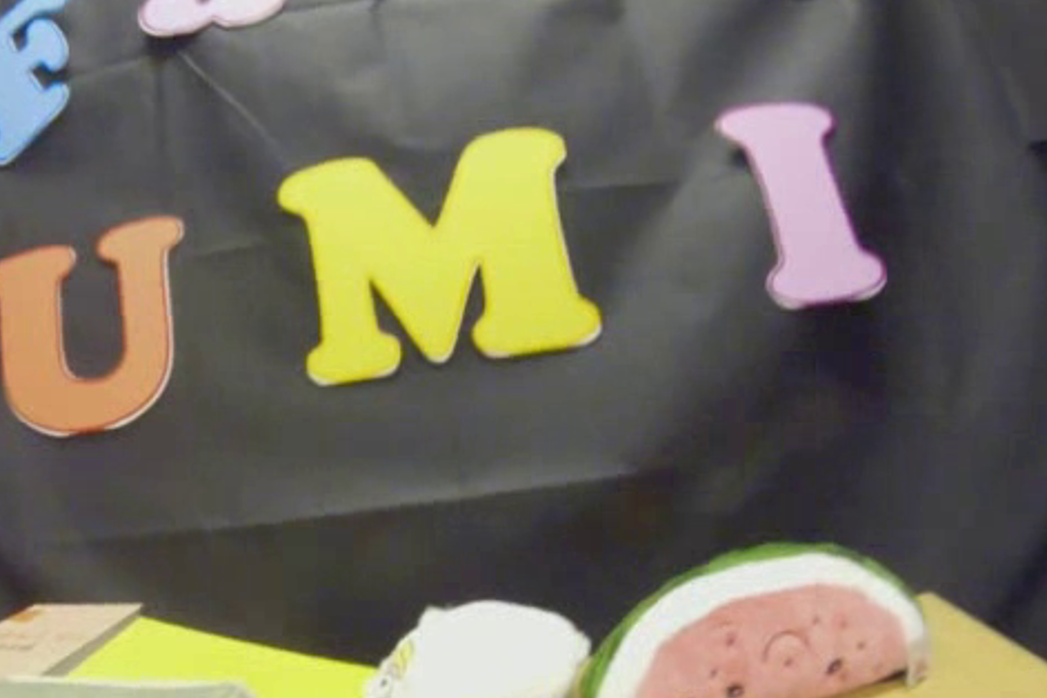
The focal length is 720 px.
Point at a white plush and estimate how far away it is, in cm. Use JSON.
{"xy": [476, 676], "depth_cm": 50.3}
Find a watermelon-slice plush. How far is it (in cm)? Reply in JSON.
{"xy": [759, 641], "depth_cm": 47.3}
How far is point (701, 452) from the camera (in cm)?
77.2
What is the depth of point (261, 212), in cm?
77.6
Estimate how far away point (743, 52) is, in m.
0.697
